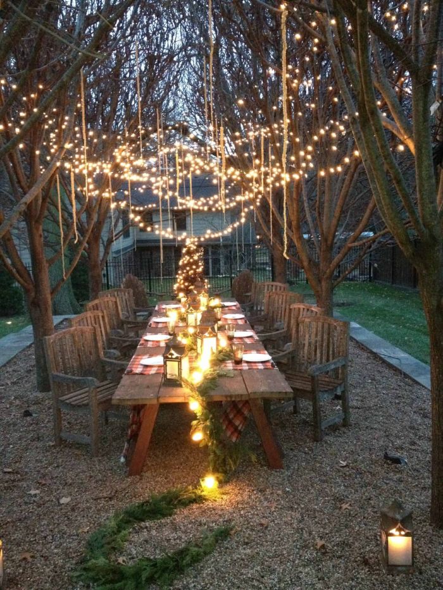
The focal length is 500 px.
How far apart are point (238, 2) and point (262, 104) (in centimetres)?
206

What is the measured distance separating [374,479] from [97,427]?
8.11 feet

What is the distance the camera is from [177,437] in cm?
505

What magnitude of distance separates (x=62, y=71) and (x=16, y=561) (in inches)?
202

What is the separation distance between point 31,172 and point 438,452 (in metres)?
5.33

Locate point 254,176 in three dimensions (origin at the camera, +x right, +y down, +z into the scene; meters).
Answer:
(0.51, -1.85, 7.80)

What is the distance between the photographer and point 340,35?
291 centimetres

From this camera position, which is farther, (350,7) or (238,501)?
(238,501)

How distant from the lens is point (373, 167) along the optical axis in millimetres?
2951

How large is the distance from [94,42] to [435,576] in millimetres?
3872

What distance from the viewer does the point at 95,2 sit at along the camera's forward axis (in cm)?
692

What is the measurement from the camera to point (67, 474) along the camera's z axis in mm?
4273

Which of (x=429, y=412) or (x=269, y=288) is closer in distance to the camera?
(x=429, y=412)

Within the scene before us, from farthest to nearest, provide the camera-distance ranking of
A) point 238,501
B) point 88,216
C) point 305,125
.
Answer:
point 88,216 > point 305,125 > point 238,501

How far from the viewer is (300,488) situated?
12.7ft

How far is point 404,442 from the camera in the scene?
187 inches

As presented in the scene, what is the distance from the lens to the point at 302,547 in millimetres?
3072

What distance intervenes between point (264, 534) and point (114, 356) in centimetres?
331

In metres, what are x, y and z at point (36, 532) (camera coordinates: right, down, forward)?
(-1.24, 1.60, 3.35)

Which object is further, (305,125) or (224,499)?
(305,125)

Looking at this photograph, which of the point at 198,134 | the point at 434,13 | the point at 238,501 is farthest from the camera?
the point at 198,134

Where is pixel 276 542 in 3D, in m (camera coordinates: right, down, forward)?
(0.34, 1.55, 3.13)

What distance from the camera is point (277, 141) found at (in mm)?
7086
